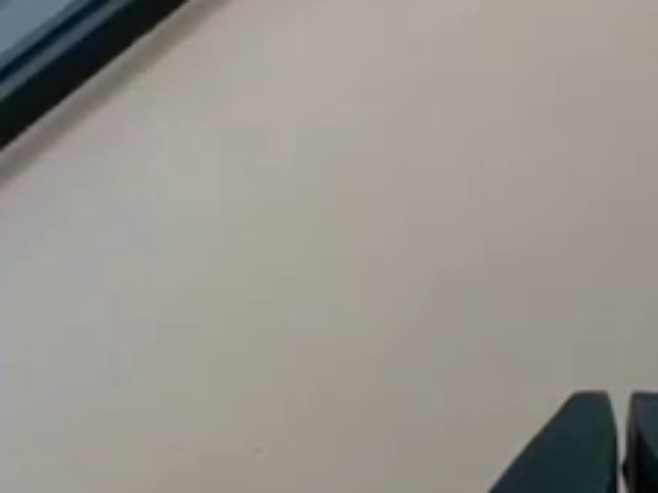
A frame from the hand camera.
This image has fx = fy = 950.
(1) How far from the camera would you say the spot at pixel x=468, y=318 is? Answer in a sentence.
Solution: The camera sees the spot at pixel x=468, y=318 at a depth of 328 mm.
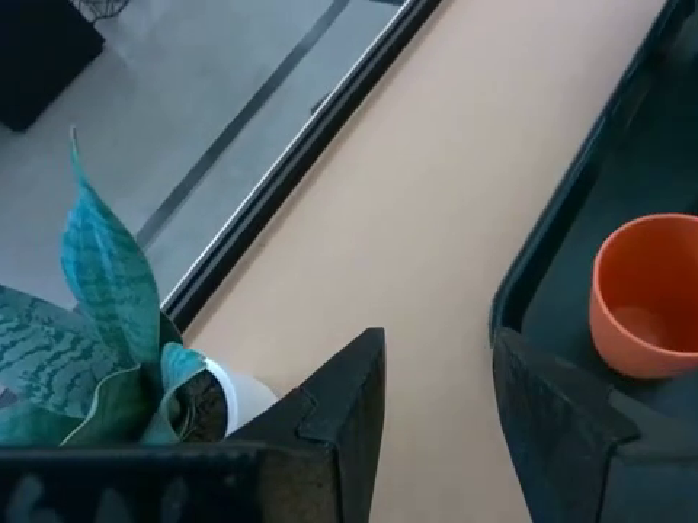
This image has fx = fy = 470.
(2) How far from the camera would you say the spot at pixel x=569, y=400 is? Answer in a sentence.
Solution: The camera sees the spot at pixel x=569, y=400 at a depth of 66 mm.
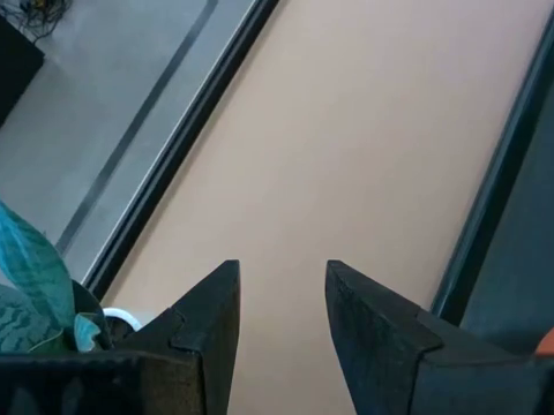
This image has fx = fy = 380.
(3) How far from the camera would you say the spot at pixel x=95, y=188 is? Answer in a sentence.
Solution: The camera sees the spot at pixel x=95, y=188 at a depth of 1773 mm.
